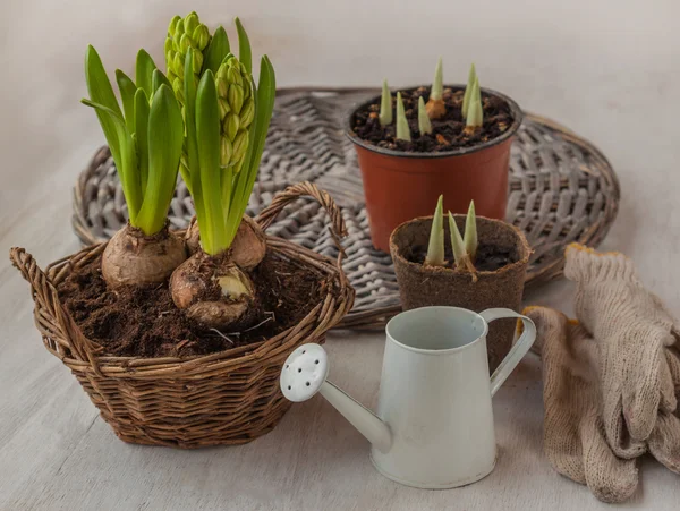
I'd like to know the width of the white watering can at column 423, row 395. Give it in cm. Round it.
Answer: 13 centimeters wide.
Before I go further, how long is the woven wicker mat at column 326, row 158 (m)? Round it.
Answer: I'd put the woven wicker mat at column 326, row 158 at 0.46 meters.
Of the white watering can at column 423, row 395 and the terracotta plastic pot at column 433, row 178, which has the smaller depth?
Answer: The white watering can, by the look of it.
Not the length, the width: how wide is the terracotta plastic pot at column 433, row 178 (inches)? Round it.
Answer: Roughly 4 inches.
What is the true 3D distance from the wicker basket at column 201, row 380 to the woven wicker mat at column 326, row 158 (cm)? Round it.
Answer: Best guess: 48 centimeters.
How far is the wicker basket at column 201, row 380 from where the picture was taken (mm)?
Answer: Looks like 838 millimeters.
